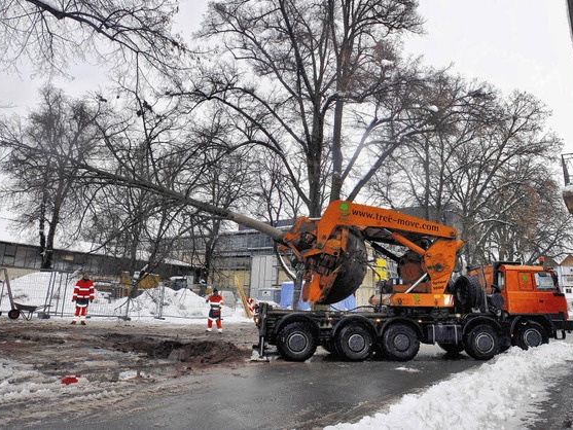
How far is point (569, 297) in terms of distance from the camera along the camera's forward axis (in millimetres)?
66631

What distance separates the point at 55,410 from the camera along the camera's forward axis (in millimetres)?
4731

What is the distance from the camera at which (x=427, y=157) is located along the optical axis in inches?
927

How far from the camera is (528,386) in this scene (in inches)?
288

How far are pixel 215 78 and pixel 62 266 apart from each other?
40909 millimetres

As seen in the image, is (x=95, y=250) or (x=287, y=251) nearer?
(x=95, y=250)

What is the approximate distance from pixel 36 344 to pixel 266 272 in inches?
1487

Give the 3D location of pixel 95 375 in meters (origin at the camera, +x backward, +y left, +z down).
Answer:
(-6.70, 2.95, 2.48)

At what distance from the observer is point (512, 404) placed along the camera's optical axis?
601 cm

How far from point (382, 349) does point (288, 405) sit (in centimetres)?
524

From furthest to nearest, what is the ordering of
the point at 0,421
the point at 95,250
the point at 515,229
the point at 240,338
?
1. the point at 515,229
2. the point at 240,338
3. the point at 95,250
4. the point at 0,421

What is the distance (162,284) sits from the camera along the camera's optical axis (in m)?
23.1

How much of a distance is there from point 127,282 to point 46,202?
1604cm

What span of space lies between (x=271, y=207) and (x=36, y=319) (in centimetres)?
1355

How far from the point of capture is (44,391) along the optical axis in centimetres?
553

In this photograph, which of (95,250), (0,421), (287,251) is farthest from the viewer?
(287,251)

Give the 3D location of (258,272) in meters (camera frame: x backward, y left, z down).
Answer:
(-47.64, 3.02, 6.17)

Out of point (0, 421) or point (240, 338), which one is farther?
point (240, 338)

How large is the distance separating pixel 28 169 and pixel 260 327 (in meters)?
5.69

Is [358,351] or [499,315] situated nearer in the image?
[358,351]

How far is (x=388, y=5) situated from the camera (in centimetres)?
1646

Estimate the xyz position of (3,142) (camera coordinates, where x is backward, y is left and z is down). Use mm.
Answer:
(-8131, 5334, -1368)

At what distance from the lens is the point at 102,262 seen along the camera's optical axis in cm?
1698
